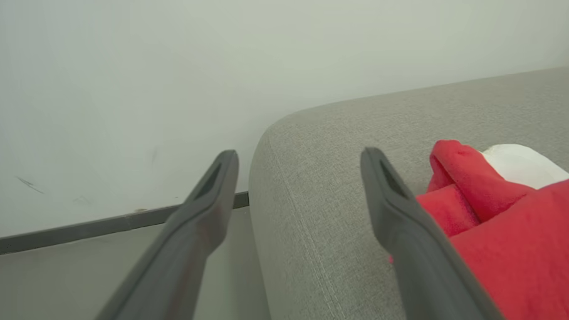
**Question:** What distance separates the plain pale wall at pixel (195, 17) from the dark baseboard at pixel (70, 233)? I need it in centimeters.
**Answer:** 63.1 cm.

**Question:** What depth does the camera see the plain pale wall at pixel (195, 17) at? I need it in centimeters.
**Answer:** 59.7 cm.

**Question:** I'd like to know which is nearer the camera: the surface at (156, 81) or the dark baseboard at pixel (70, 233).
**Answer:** The surface at (156, 81).

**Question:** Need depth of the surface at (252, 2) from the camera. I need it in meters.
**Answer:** 0.603 m.

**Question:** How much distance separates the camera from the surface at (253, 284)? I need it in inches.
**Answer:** 26.2 in.

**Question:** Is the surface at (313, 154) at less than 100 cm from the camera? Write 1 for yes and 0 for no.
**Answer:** 1

